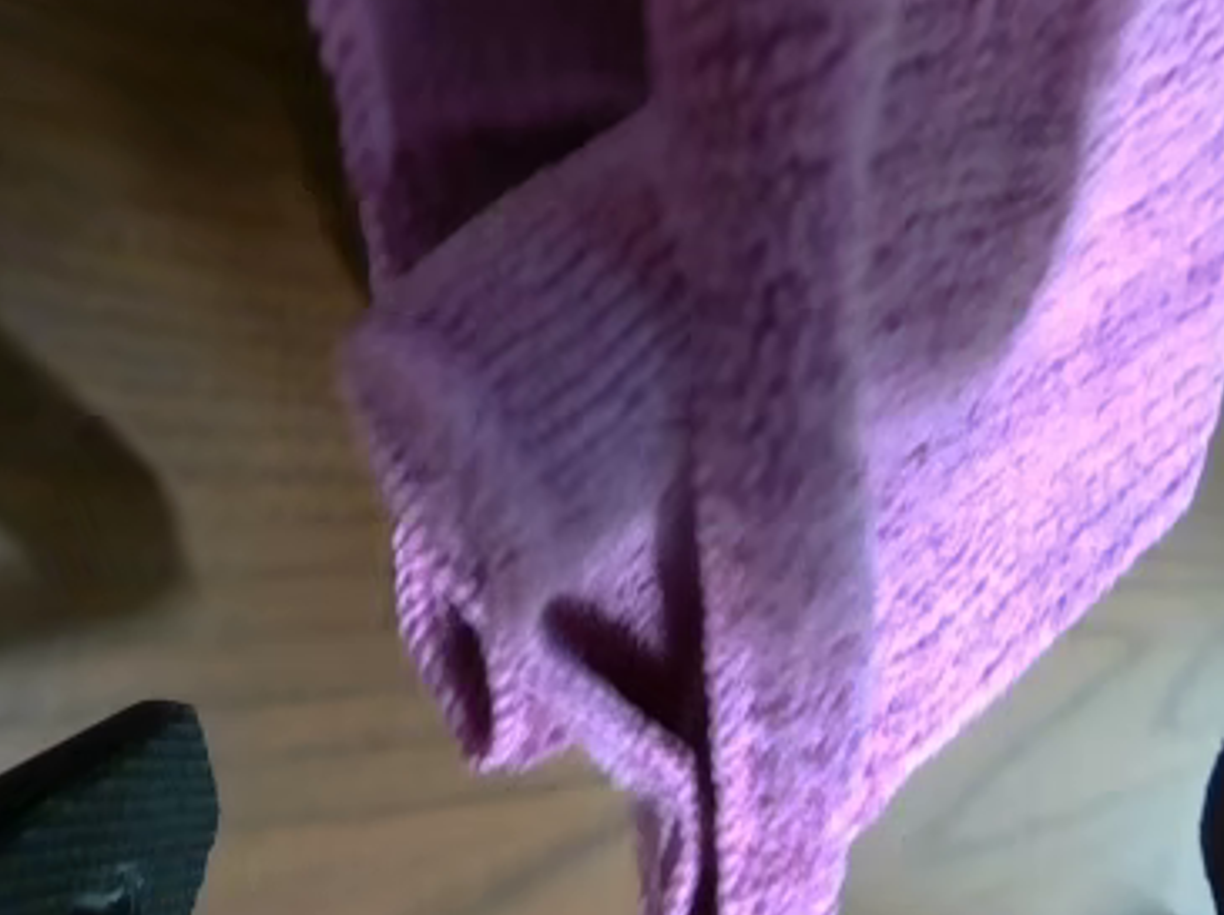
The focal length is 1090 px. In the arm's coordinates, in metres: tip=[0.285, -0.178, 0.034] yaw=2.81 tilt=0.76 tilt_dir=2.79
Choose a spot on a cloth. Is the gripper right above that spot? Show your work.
Cloth: at (806, 41)
Where the gripper would land: (636, 720)
Offset right in the image ≈ 0.007 m
Offset up in the image ≈ 0.060 m
Image right, in the arm's axes = (cos(yaw), sin(yaw)) = (cos(2.81), sin(2.81)) = (-0.946, 0.326)
Image up, in the arm's axes = (-sin(yaw), cos(yaw)) = (-0.326, -0.946)
Move = offset right × image right + offset up × image up = 0.007 × (-0.946, 0.326) + 0.060 × (-0.326, -0.946) = (-0.026, -0.054) m
Goal = tip + move = (0.285, -0.178) + (-0.026, -0.054) = (0.259, -0.232) m
Distance to move = √((-0.026)² + (-0.054)²) = 0.060 m
Lined up (within 0.02 m)? 0.060 ≥ 0.02, so no
